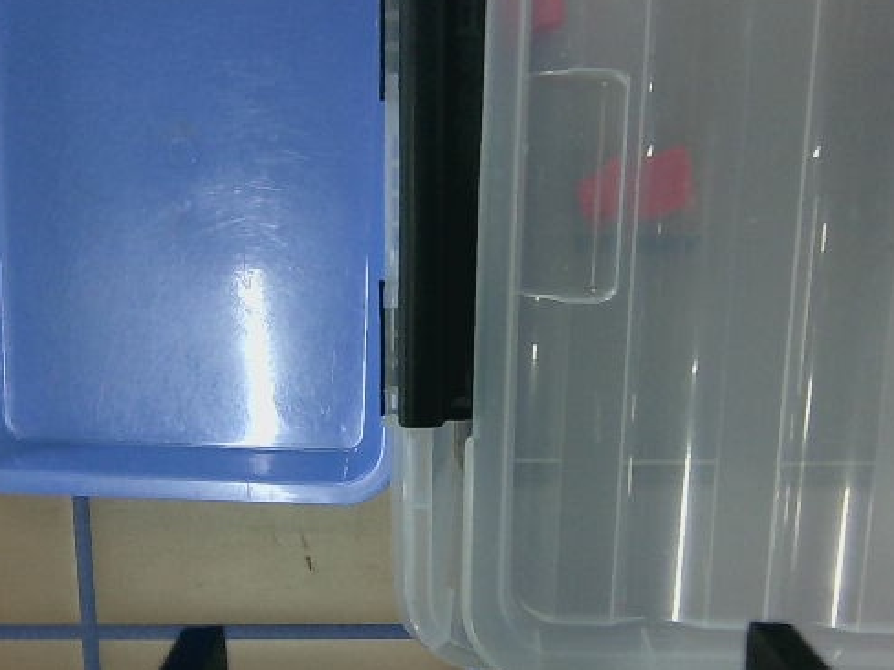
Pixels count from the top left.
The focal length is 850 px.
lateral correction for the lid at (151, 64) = left
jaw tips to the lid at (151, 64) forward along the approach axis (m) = 0.333
